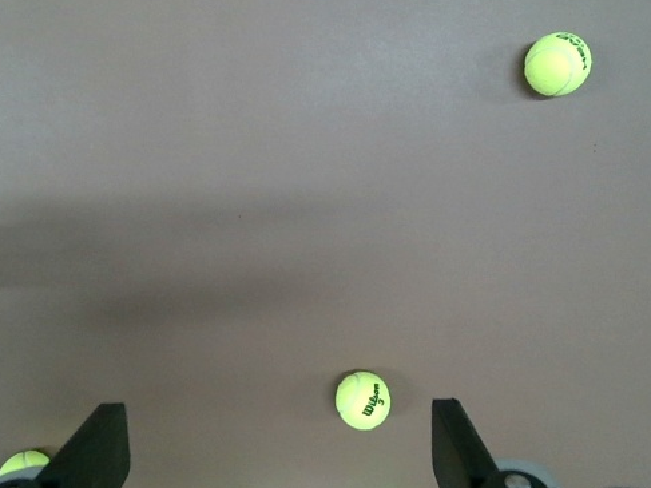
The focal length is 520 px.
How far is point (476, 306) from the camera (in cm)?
65.3
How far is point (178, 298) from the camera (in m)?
0.665
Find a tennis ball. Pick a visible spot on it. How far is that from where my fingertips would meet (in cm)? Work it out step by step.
Where the fingertips would meet: pixel (280, 408), depth ≈ 16.4 cm
Tennis ball: pixel (559, 56), depth ≈ 53.7 cm
Forward = object depth - fingertip depth = 53.7 - 16.4 = 37.3 cm
Right of the fingertips ≈ 26.7 cm
Down from the fingertips ≈ -23.0 cm
Straight-line distance = √(forward² + right² + down²) = √(37.3² + 26.7² + (-23.0)²) = 51.3 cm
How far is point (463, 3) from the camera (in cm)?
58.1
